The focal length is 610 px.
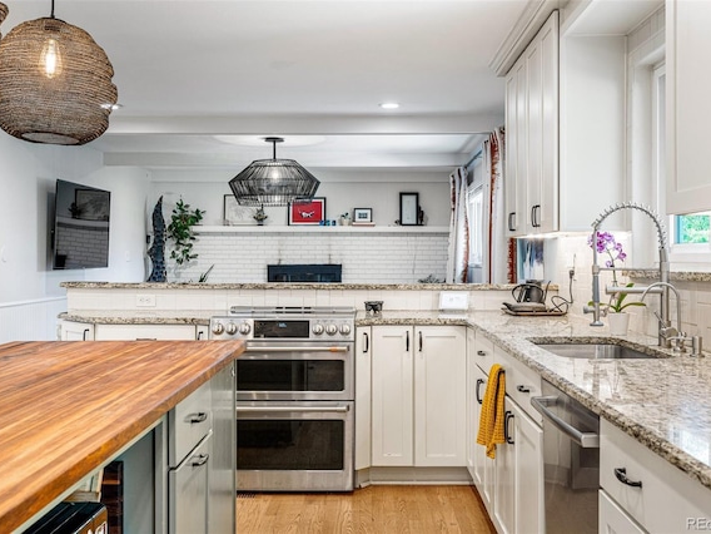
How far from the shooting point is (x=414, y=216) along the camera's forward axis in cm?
842

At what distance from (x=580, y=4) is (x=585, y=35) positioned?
246 millimetres

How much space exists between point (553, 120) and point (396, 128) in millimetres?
2725

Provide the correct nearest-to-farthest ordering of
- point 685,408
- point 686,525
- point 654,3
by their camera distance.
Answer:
point 686,525 → point 685,408 → point 654,3

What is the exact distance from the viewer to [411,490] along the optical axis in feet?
10.9

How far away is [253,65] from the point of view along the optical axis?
3.90 metres

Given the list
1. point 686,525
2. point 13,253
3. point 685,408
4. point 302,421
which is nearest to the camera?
point 686,525

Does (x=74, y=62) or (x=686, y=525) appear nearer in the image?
(x=686, y=525)

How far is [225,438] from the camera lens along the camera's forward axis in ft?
7.30

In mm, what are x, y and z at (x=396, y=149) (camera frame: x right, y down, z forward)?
(464, -1331, 6942)

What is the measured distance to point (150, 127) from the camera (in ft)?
17.6

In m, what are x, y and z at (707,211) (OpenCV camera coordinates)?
(0.91, -0.14, 1.55)

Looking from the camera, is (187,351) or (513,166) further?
(513,166)

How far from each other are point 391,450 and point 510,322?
988 mm

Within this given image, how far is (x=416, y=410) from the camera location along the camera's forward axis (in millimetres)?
3360

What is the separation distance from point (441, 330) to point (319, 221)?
527cm

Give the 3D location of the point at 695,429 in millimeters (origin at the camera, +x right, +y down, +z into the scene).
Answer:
(616, 294, 1096)

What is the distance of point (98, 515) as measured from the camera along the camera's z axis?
125 cm

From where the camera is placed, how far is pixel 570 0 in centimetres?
261

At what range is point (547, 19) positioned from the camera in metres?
2.87

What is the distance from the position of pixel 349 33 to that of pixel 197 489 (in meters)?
2.49

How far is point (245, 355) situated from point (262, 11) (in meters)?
1.77
